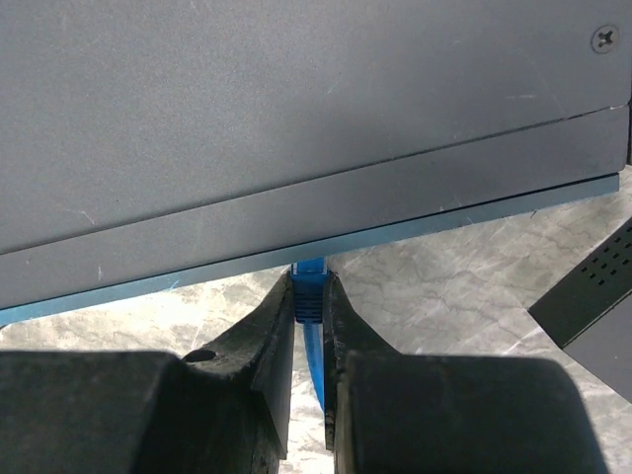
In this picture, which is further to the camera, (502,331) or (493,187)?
(502,331)

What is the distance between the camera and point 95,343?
16.4 cm

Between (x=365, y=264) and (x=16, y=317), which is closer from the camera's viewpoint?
(x=16, y=317)

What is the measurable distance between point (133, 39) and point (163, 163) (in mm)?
27

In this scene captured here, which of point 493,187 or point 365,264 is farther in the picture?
point 365,264

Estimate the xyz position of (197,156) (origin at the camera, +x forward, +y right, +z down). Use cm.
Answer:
(9.1, -3.0, -1.8)

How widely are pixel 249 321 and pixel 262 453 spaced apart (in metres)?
0.033

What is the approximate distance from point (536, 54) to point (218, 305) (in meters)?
0.132

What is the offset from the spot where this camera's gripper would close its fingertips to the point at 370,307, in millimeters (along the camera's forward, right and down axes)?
(5, 24, 10)

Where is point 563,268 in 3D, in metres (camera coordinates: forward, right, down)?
(0.146, 0.091, 0.013)

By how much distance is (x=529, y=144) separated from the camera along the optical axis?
88 mm

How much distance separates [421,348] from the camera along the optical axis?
0.161 m

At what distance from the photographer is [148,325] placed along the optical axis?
160 mm

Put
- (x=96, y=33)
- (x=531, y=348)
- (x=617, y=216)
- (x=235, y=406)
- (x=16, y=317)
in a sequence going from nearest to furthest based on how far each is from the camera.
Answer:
(x=235, y=406) < (x=96, y=33) < (x=16, y=317) < (x=617, y=216) < (x=531, y=348)

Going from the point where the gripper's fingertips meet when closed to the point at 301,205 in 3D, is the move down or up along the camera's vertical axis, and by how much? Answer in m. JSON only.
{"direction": "up", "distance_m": 0.025}

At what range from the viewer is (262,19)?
0.080 meters

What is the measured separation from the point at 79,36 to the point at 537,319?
16.6 cm

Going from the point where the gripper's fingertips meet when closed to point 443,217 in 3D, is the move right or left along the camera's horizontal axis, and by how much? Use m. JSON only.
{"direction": "right", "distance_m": 0.035}

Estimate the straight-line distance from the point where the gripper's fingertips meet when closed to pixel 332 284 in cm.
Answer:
2.4

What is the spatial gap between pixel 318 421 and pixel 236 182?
5.8 cm

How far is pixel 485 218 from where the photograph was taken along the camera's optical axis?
0.313 feet

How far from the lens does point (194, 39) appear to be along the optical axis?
0.082m

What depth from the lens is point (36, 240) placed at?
10.0 cm

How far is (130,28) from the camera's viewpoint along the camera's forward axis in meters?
0.081

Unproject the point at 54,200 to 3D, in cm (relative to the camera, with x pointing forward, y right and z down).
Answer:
(9.5, -6.7, -0.8)

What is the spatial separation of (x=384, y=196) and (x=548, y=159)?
3.9 cm

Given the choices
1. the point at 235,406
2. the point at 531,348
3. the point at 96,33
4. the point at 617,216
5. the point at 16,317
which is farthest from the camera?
the point at 531,348
